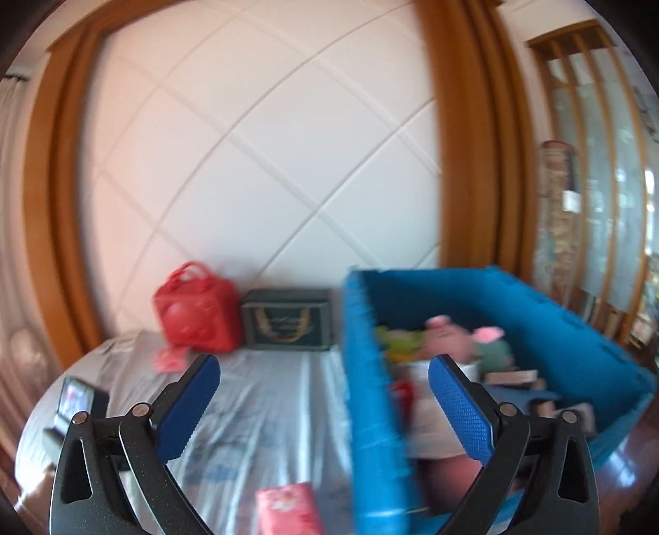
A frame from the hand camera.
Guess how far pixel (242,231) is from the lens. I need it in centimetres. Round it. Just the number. 82
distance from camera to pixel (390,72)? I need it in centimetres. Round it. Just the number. 69
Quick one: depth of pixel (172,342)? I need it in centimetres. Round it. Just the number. 74
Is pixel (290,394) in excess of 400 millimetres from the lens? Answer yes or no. Yes.
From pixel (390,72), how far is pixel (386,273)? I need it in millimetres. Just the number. 768
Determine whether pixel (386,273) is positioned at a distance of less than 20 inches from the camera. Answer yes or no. No.
